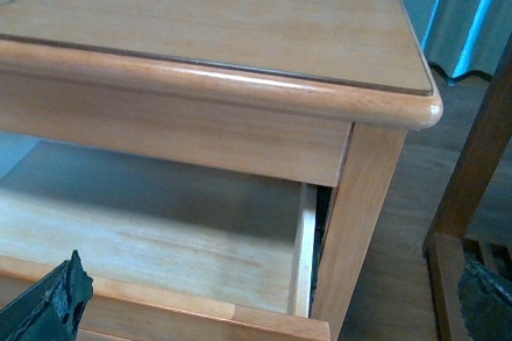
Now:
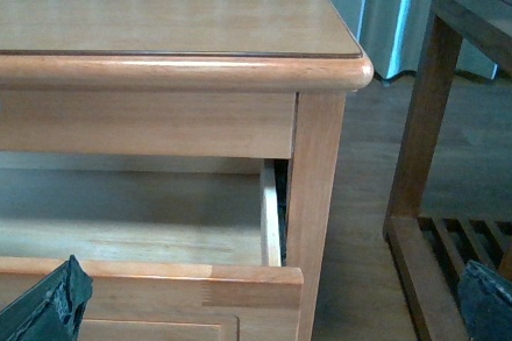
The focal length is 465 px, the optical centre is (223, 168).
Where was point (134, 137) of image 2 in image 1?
[174, 144]
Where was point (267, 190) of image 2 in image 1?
[306, 213]
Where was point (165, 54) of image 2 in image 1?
[217, 65]
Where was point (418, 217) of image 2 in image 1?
[463, 238]
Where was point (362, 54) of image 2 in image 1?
[432, 90]
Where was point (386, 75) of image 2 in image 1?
[453, 73]
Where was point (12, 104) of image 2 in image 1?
[55, 94]
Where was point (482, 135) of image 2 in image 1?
out of view
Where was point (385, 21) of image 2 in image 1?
[461, 16]
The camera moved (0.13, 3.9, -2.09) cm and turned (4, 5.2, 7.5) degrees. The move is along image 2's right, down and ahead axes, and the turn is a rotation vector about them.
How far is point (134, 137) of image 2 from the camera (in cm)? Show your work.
In image 1: (174, 144)
Lens distortion: small
Without the rotation = (174, 144) rotated by (-4, -5.2, -7.5) degrees = (130, 186)
Parallax in y = 186 − 137 = 49 px
Pixels from centre = 186 − 168 = 18 px
Depth = (focal length × move down − pixels from centre × move ahead) ÷ parallax = (465 × 3.9 − 18 × (-2.09)) ÷ 49 = (1813.5 − (-37.62)) ÷ 49 = 1851.12 ÷ 49 = 37.8 cm
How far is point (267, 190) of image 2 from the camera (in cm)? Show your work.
In image 1: (306, 213)
Lens distortion: small
Without the rotation = (306, 213) rotated by (-4, -5.2, -7.5) degrees = (271, 237)
Parallax in y = 237 − 190 = 47 px
Pixels from centre = 237 − 168 = 69 px
Depth = (focal length × move down − pixels from centre × move ahead) ÷ parallax = (465 × 3.9 − 69 × (-2.09)) ÷ 47 = (1813.5 − (-144.21)) ÷ 47 = 1957.71 ÷ 47 = 41.7 cm
